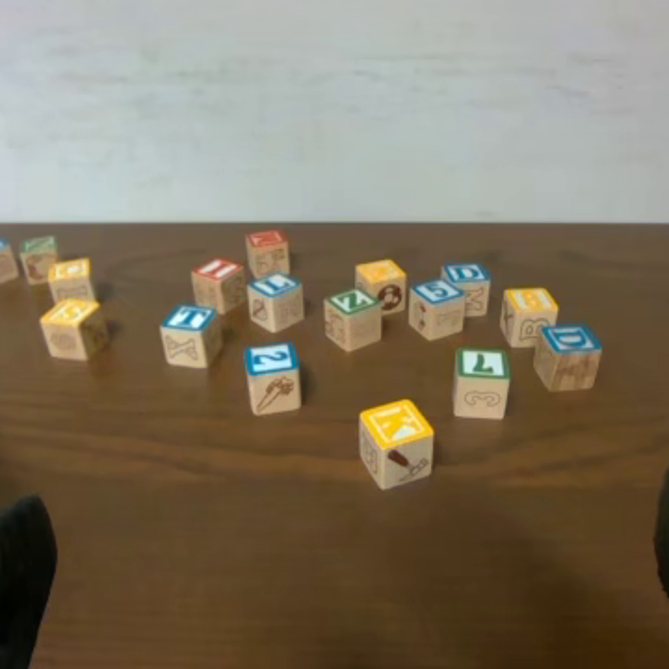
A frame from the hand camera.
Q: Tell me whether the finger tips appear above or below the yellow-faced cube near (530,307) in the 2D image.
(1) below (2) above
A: 1
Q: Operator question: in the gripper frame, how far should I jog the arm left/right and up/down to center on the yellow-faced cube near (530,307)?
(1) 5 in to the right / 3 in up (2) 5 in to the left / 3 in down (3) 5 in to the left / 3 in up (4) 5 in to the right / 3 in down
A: 4
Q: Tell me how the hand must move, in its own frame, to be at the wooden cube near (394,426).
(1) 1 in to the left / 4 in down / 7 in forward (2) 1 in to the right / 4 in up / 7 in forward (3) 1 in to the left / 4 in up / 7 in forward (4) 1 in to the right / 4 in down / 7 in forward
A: 4
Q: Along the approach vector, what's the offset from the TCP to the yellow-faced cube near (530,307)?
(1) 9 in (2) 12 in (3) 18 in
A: 2
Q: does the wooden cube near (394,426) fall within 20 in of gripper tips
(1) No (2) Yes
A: 2
